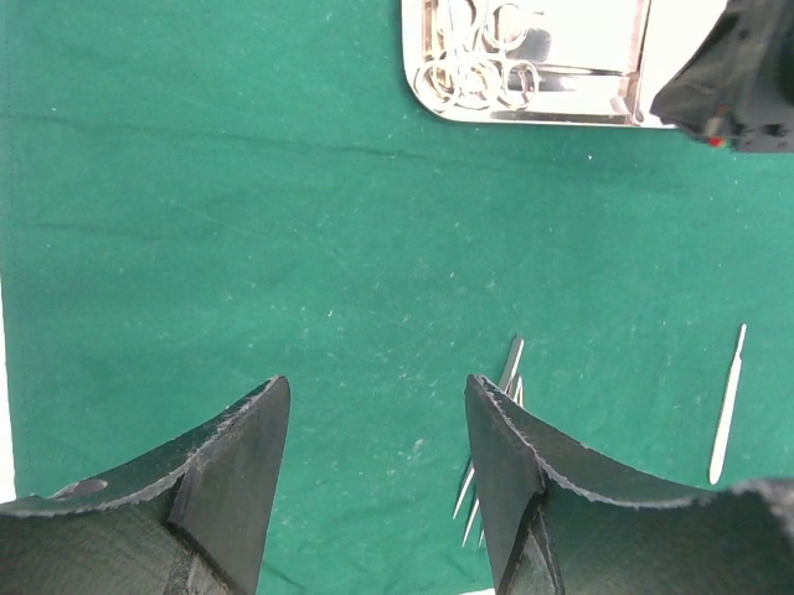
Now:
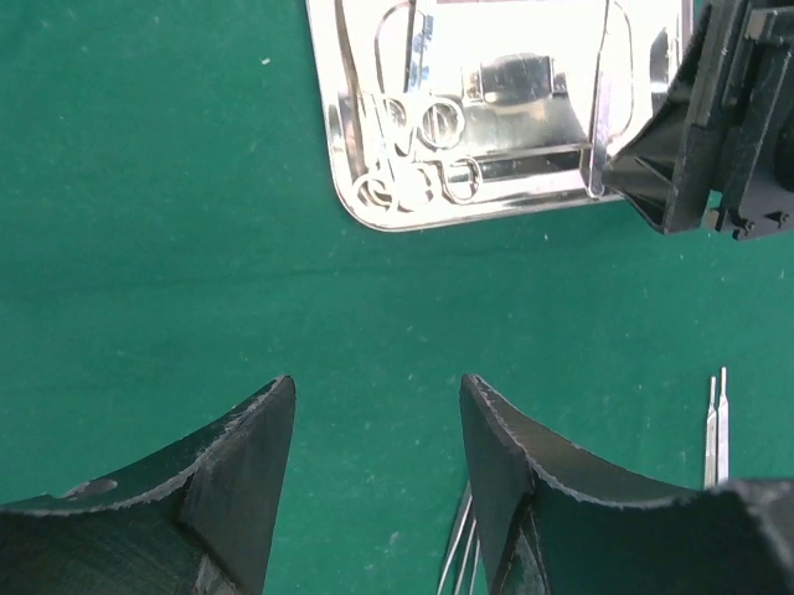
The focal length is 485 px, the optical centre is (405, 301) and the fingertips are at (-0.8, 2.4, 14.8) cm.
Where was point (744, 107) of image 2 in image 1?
out of view
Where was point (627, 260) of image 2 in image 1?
[661, 193]
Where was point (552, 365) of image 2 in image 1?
[585, 285]
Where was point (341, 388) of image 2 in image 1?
[385, 276]
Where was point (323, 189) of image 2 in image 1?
[390, 69]
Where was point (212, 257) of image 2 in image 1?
[276, 118]
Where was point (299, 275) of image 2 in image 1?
[358, 152]
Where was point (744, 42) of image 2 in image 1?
out of view
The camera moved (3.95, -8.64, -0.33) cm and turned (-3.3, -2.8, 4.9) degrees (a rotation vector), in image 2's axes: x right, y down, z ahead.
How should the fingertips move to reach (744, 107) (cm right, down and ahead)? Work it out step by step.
Same point in image 1: out of view, so can't triangulate
Depth by eye: about 20.1 cm
Right of the camera: about 14.3 cm
Down from the camera: about -8.2 cm
Offset = (right, down, depth) - fingertips = (14.3, -8.2, 20.1) - (-0.8, 2.4, 14.8) = (15.1, -10.6, 5.3) cm
Would closing now pinch that exact spot? no
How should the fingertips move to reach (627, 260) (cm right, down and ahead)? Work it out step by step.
Same point in image 1: (661, 193)
Lens distortion: small
Without the rotation = (661, 193) rotated by (3.3, 2.8, -4.9) degrees = (685, 136)
Shift in y = 136 - 260 = -124 px
Pixels from centre = 136 - 301 = -165 px
Depth = (focal length * move down - pixels from centre * move ahead) / shift = (485 * (-8.64) - (-165) * (-0.33)) / (-124) = (-4190.4 - 54.45) / (-124) = -4244.85 / (-124) = 34.2 cm
Right of the camera = (x - centre x) * depth / focal length = (627 - 405) * 34.2 / 485 = 15.7 cm
Down from the camera = (y - centre y) * depth / focal length = (260 - 301) * 34.2 / 485 = -2.9 cm
Offset = (right, down, depth) - fingertips = (15.7, -2.9, 34.2) - (-0.8, 2.4, 14.8) = (16.5, -5.3, 19.4) cm
Would closing now pinch that exact spot? no
